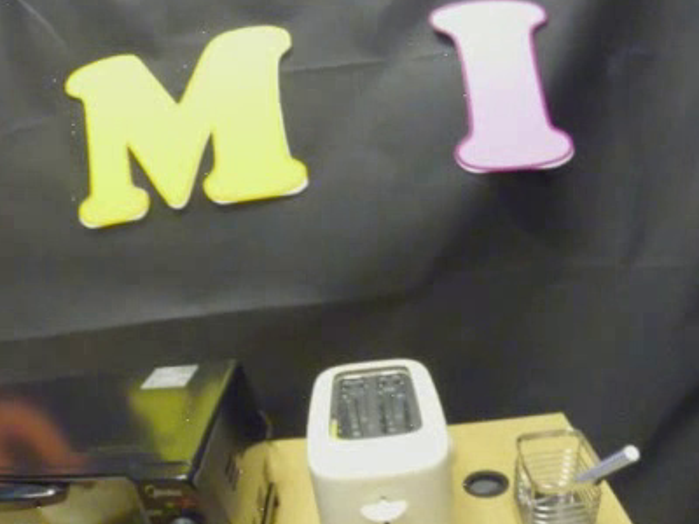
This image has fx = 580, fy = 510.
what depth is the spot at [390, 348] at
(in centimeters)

83.1

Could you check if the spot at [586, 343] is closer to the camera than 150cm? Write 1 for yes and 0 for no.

1

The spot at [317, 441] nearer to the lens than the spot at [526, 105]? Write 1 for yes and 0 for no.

1

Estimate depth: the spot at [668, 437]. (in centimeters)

84.5

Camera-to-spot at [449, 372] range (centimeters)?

83.5

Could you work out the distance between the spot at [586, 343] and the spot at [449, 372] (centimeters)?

22.6

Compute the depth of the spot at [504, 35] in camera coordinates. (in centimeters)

75.2

